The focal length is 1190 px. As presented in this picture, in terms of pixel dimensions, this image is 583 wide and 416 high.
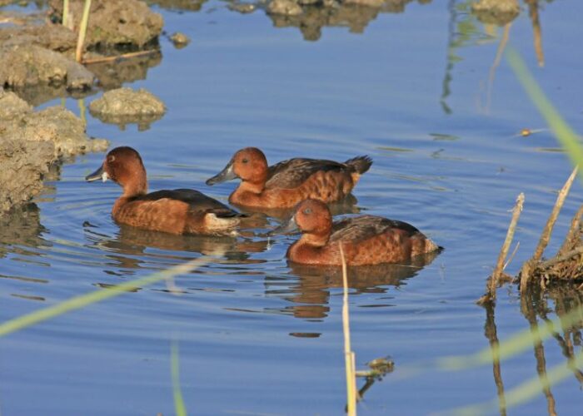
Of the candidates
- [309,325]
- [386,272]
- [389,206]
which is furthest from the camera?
[389,206]

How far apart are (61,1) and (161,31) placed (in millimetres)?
1444

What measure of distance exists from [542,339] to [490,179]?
13.1 ft

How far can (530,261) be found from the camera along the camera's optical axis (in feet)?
27.7

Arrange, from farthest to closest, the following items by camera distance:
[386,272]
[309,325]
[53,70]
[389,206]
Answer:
1. [53,70]
2. [389,206]
3. [386,272]
4. [309,325]

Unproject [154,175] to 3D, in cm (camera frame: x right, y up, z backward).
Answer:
(-137, 32, -1194)

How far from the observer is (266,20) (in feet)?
56.0

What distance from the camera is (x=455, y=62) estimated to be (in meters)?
15.1

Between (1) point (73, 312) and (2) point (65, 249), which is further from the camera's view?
(2) point (65, 249)

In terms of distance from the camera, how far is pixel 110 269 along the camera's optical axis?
923 centimetres

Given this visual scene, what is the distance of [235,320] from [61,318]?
3.82ft

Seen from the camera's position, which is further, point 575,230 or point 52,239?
point 52,239

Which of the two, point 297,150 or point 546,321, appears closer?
point 546,321

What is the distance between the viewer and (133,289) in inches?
342

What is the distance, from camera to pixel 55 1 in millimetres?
15953

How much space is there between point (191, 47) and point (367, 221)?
6.68 m

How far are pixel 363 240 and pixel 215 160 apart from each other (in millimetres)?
3058

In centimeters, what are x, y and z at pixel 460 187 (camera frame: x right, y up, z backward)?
(162, 20, -1144)

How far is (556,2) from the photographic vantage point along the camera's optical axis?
17609 millimetres

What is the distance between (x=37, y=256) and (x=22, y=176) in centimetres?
149

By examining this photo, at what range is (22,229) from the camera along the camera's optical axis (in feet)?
33.4

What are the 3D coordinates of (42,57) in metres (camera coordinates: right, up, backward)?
(-2.99, 1.81, -14.35)

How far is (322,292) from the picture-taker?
889 centimetres
